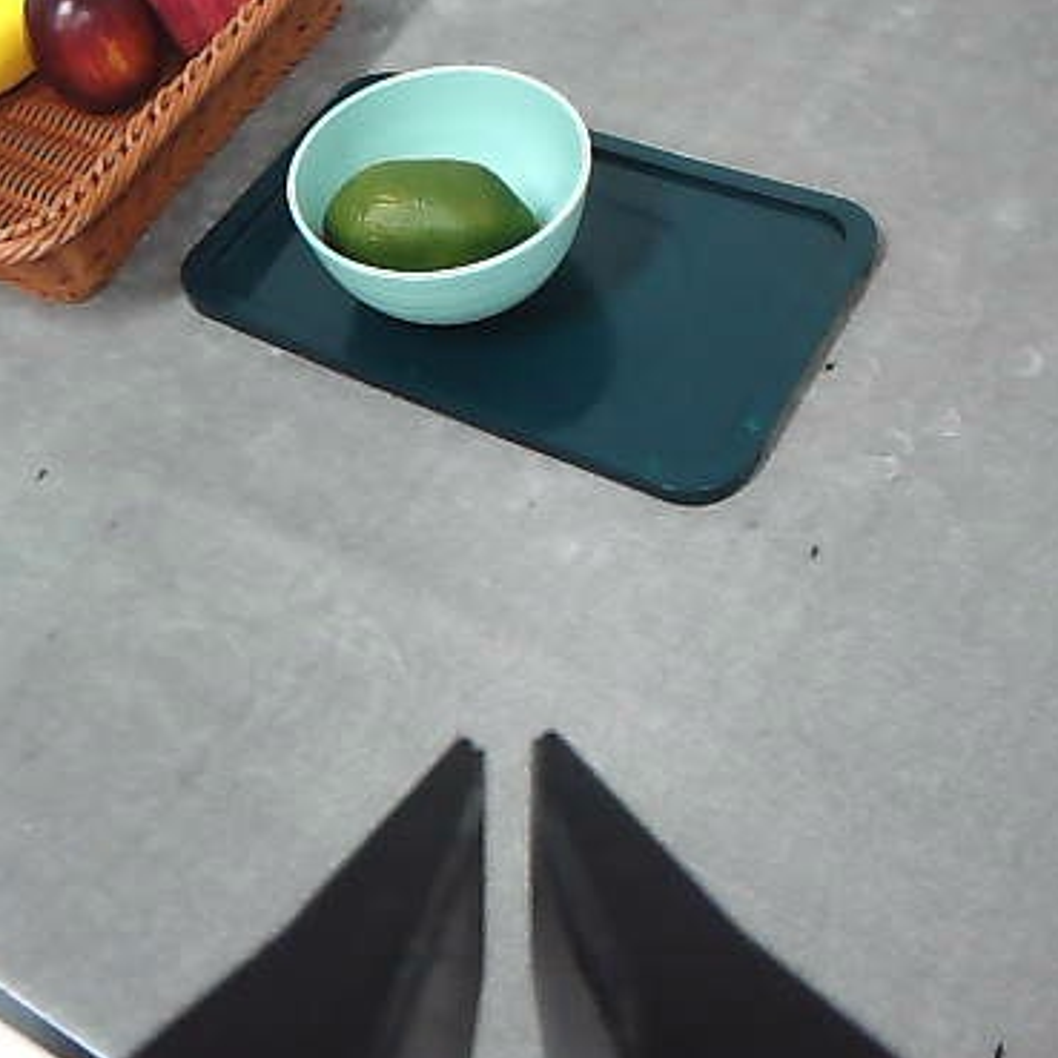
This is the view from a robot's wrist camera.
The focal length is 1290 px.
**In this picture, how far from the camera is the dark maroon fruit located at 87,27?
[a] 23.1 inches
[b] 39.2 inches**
[a] 23.1 inches

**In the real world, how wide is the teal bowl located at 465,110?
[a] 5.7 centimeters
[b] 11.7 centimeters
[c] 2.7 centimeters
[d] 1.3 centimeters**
[b] 11.7 centimeters

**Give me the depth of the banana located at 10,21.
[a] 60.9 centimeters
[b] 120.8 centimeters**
[a] 60.9 centimeters

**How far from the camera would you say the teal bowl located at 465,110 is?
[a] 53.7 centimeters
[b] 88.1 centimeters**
[a] 53.7 centimeters

